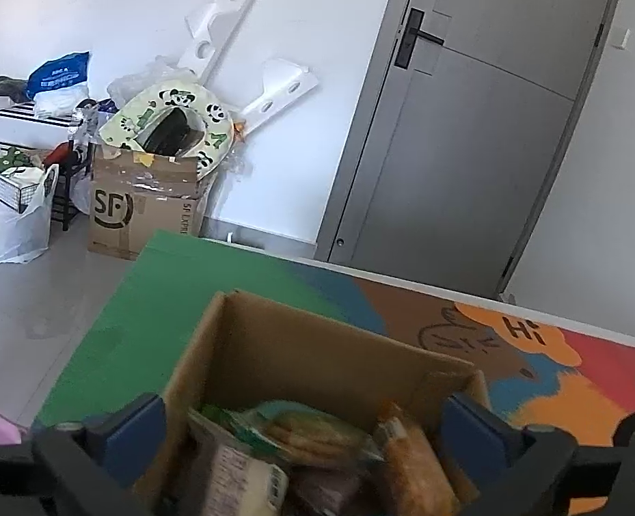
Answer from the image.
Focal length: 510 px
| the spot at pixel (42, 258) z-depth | 1.63 metres |
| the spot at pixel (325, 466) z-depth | 0.24 metres |
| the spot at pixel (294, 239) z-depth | 2.09 metres |
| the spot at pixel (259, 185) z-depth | 1.98 metres |
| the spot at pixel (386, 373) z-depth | 0.28 metres |
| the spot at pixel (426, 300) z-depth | 0.56 metres |
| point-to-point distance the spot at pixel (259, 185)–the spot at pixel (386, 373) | 1.76 metres |
